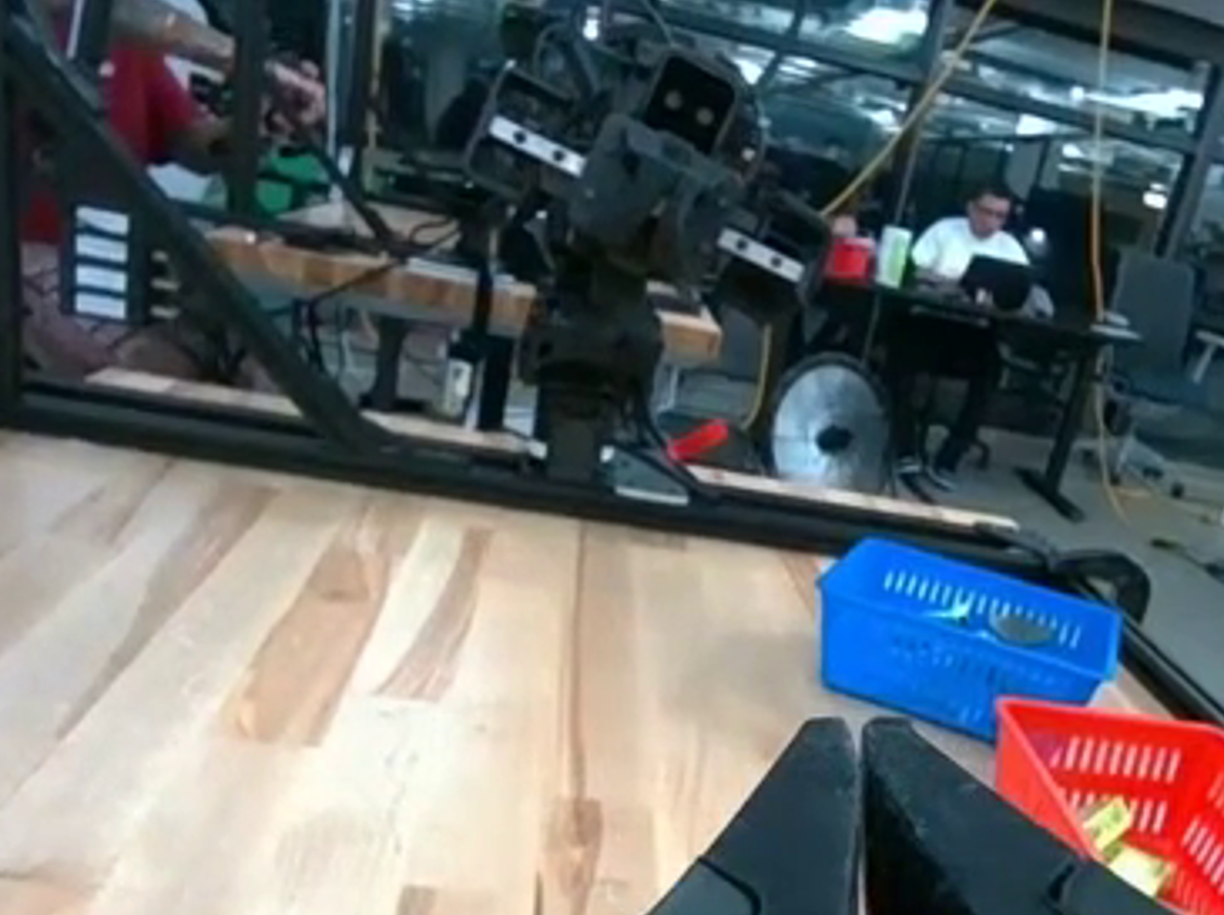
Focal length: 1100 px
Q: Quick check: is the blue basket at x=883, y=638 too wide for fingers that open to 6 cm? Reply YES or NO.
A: YES
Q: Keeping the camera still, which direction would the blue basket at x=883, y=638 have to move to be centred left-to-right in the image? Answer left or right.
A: Left
